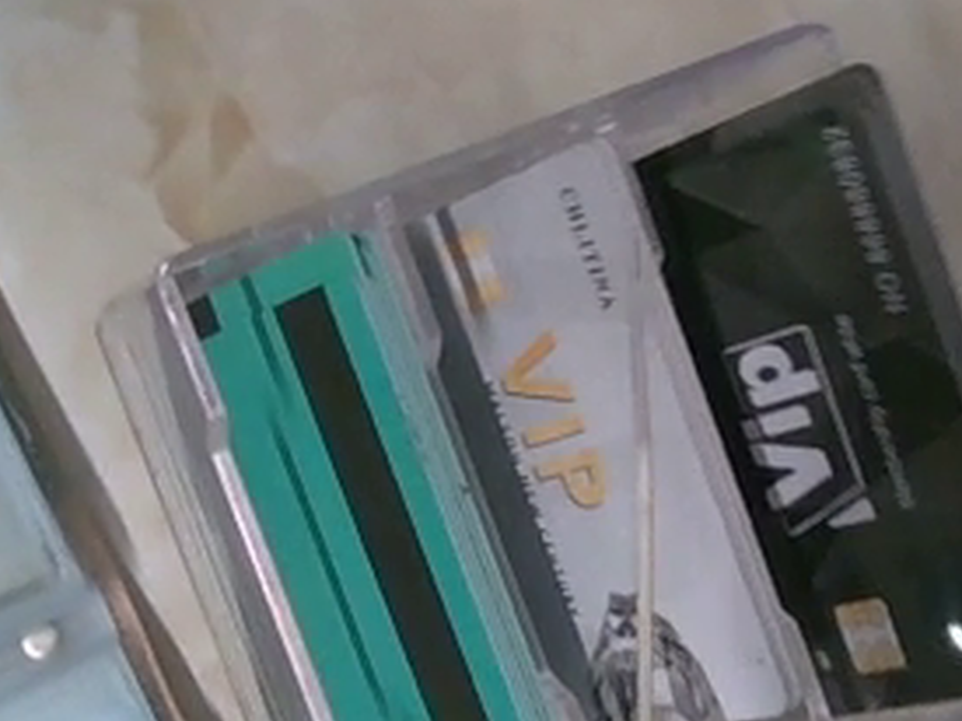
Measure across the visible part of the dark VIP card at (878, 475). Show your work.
Actual size ≈ 8.8 cm
Endpoints: (750, 115), (956, 695)
Apparent size = √((956 − 750)² + (695 − 115)²) = 615 px
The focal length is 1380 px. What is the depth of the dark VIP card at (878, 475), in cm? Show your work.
Depth = focal length × actual size ÷ apparent size = 1380 × 8.8 ÷ 615 = 19.7 cm
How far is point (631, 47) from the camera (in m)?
0.252
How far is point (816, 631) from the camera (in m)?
0.208
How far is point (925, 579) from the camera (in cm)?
19.7
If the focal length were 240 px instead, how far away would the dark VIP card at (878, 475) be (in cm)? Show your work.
Depth = focal length × actual size ÷ apparent size = 240 × 8.8 ÷ 615 = 3.4 cm
